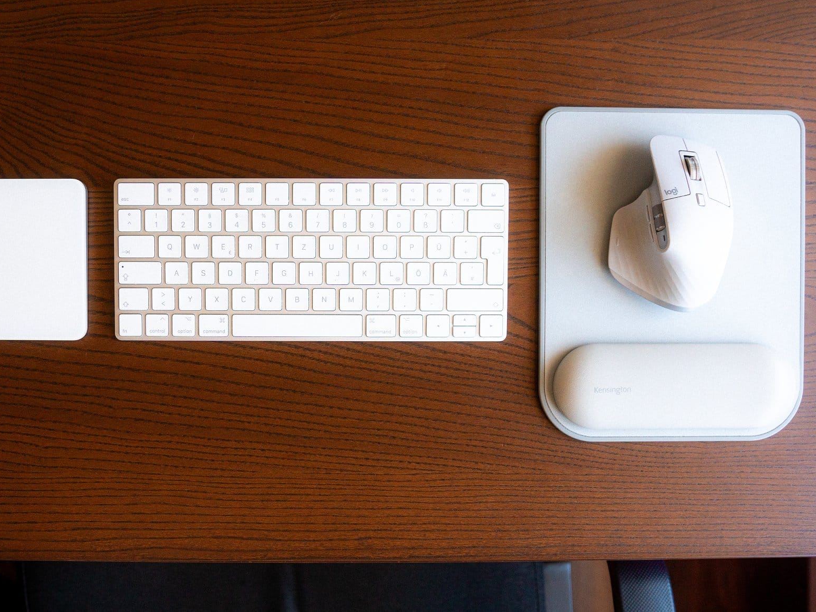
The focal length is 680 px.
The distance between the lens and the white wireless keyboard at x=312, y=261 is 0.493 meters.
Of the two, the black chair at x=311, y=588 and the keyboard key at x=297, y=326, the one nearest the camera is the keyboard key.
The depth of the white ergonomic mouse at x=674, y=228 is 0.448 meters.
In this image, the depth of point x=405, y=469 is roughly 0.498 meters.
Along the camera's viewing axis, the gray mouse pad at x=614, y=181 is 0.502 meters out.
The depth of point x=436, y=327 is 0.492 meters.
